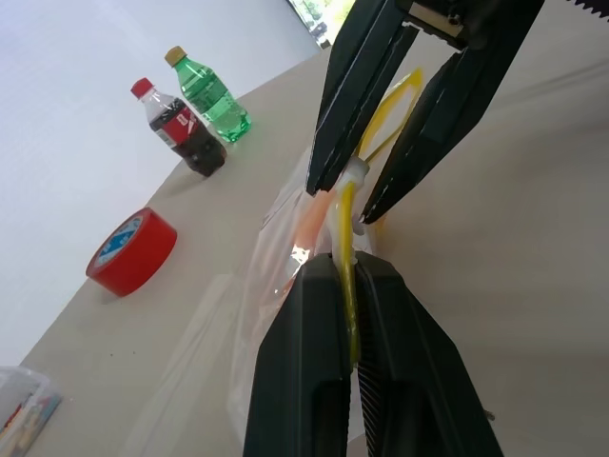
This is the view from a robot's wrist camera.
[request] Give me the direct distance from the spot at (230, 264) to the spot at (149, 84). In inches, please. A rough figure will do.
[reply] 13 in.
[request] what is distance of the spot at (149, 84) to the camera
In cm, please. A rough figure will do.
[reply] 53 cm.
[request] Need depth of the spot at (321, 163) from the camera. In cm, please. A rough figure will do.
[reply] 11 cm.
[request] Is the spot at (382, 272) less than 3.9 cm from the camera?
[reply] No.
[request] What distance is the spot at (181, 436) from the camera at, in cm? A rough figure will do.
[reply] 24 cm.
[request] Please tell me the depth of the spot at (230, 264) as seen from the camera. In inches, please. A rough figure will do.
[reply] 14 in.
